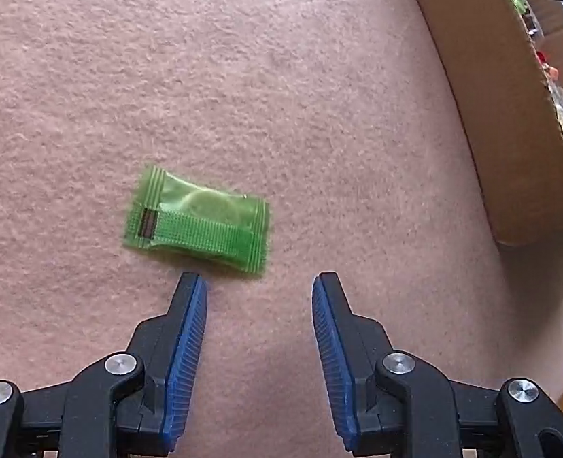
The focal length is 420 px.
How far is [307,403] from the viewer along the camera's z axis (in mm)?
142

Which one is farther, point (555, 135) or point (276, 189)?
point (555, 135)

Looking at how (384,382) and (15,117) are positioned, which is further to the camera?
(15,117)

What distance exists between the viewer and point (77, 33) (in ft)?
0.371

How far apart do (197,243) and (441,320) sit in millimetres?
127

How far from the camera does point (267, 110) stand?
0.151 meters

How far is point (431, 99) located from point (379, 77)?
0.043 meters

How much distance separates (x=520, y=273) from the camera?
244 mm

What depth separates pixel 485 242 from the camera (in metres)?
0.223

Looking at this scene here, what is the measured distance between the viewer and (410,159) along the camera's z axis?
194 mm

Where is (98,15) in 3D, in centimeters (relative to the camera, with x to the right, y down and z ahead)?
(-6.1, -7.1, 11.8)

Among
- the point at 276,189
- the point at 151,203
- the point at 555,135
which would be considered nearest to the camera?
the point at 151,203

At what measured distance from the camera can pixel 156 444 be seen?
0.070 meters

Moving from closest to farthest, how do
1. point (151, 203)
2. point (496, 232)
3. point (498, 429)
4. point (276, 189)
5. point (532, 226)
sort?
1. point (498, 429)
2. point (151, 203)
3. point (276, 189)
4. point (532, 226)
5. point (496, 232)

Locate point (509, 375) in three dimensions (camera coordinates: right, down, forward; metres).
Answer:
(0.142, 0.095, 0.223)

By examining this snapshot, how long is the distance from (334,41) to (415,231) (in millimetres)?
95

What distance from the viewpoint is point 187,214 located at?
12.5 cm

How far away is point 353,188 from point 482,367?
0.131 metres

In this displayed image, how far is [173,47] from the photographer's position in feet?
0.435

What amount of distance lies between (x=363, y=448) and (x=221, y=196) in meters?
0.087

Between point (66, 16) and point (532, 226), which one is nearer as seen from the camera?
point (66, 16)

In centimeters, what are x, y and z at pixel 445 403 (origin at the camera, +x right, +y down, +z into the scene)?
(3.1, 3.4, 7.1)

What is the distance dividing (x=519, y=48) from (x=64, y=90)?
0.208 metres
